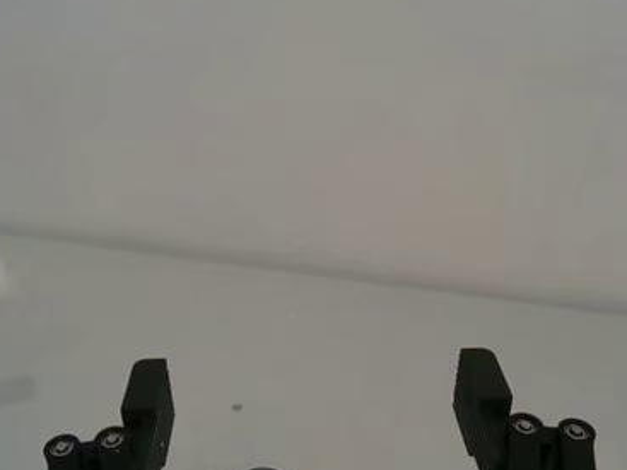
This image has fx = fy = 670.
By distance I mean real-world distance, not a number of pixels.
how far apart pixel (x=583, y=248) and pixel (x=253, y=248) 9 inches
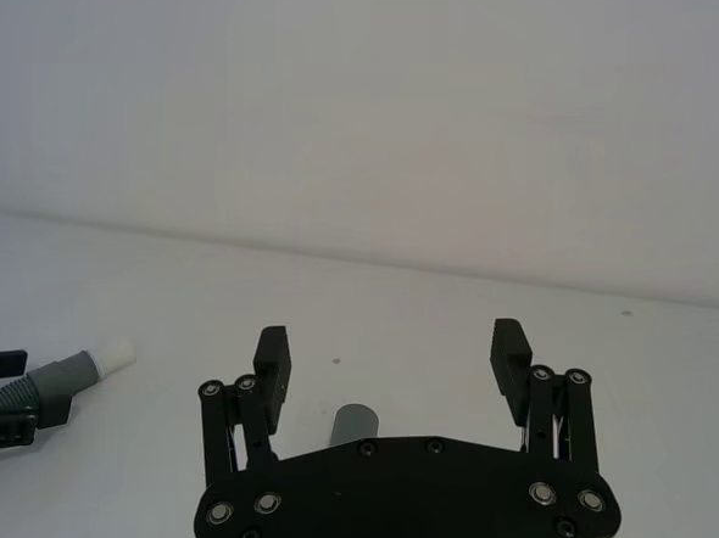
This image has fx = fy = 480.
how far apart pixel (x=597, y=318) and pixel (x=183, y=22) 18 inches
